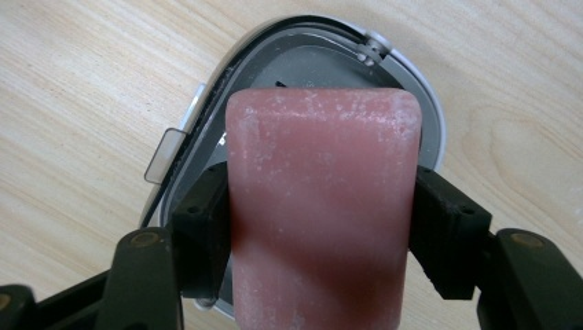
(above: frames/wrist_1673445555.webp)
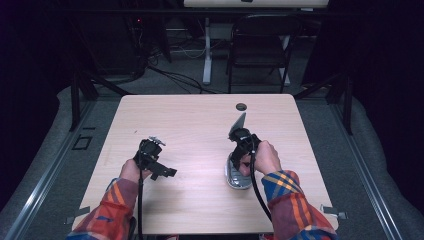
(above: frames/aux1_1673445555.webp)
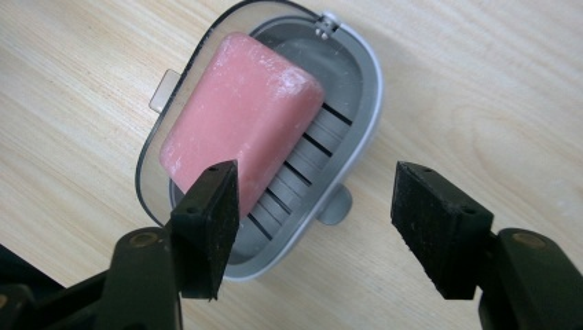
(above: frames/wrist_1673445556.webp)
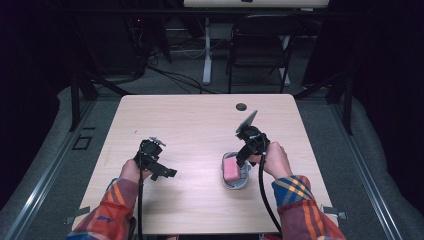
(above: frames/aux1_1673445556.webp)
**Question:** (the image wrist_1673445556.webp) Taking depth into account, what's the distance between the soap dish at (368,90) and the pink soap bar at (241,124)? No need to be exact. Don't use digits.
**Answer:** Six centimetres.

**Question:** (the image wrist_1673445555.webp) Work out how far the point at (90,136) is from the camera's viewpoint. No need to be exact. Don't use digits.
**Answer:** Seventeen centimetres.

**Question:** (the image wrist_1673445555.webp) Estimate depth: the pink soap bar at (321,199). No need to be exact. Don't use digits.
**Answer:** Seven centimetres.

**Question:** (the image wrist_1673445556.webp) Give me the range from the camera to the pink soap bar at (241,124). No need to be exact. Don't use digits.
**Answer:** Fourteen centimetres.

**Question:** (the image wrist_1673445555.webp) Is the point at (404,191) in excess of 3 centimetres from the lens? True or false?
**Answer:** True.

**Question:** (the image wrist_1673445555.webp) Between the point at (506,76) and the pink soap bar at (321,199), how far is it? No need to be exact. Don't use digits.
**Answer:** Thirteen centimetres.

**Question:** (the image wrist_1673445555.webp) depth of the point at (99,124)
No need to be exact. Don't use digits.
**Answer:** Sixteen centimetres.

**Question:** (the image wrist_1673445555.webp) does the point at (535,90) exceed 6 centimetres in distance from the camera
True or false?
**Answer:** True.

